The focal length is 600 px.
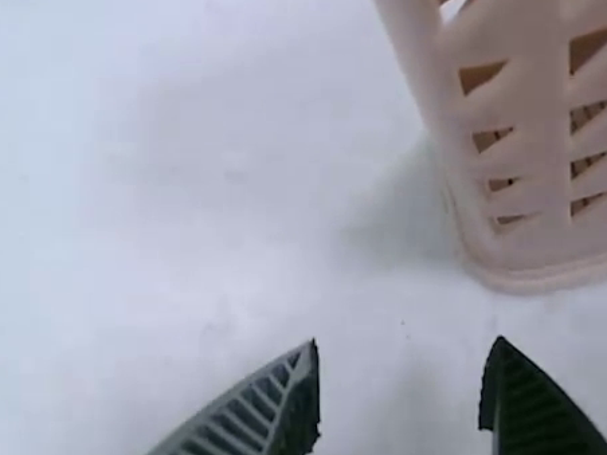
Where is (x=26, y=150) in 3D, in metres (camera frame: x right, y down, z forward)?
(-0.112, -0.031, 0.258)

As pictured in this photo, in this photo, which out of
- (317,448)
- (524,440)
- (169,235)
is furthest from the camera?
(169,235)

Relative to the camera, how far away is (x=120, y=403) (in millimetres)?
185

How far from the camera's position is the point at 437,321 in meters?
0.153

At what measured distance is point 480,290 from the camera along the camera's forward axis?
151mm

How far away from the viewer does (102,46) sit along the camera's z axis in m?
0.266

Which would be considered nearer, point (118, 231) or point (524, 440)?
point (524, 440)

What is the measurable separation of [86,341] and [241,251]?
0.195 feet

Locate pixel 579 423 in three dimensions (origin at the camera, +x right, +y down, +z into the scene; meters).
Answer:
(0.045, 0.032, 0.094)

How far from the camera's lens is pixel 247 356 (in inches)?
6.80

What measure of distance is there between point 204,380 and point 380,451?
57 mm

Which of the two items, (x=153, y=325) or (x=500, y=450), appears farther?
(x=153, y=325)

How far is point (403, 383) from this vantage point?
0.491 feet

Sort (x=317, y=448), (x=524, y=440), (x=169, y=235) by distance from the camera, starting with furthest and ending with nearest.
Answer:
(x=169, y=235), (x=317, y=448), (x=524, y=440)

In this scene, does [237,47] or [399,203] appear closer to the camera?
[399,203]

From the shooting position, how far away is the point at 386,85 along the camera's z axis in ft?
0.627

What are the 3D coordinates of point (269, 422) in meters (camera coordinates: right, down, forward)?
(-0.006, 0.034, 0.106)

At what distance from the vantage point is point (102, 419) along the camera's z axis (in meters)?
0.186

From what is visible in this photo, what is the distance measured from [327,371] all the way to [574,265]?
2.70 inches

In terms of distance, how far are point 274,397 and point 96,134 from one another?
16.3cm

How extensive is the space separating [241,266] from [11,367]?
8.9 cm

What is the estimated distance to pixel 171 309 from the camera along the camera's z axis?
0.630 feet

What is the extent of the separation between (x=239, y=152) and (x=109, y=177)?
2.16 inches
